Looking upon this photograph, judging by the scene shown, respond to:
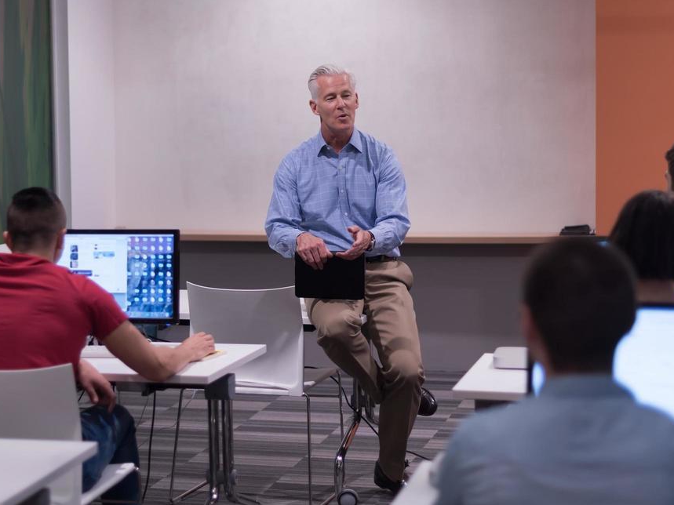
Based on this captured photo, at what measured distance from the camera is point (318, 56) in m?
7.27

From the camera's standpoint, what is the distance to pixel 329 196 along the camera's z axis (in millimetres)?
4812

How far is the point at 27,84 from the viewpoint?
666 centimetres

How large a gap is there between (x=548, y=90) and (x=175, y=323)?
3.57 meters

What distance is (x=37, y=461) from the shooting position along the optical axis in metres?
2.33

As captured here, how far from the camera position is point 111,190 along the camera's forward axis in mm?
7679

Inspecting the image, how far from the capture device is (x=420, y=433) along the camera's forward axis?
5732mm

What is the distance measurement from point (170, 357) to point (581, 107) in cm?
431

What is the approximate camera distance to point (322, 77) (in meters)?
4.81

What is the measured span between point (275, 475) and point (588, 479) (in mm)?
3675

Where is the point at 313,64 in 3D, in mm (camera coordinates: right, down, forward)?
(-154, -1228, 7275)

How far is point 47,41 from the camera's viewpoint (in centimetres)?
688

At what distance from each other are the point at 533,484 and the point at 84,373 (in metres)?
2.00

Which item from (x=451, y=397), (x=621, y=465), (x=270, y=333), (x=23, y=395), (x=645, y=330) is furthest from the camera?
(x=451, y=397)

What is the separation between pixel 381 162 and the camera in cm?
484

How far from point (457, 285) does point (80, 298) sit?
171 inches

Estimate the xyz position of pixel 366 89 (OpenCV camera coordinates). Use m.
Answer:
(0.19, -1.06, 7.23)

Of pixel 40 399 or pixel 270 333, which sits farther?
pixel 270 333

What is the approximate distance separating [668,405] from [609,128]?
4.44m

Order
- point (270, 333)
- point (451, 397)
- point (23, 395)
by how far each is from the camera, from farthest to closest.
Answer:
point (451, 397) → point (270, 333) → point (23, 395)

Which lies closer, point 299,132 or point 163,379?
point 163,379

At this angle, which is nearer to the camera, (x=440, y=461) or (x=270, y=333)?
(x=440, y=461)

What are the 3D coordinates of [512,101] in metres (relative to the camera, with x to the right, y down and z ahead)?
(1.10, -0.95, 7.04)
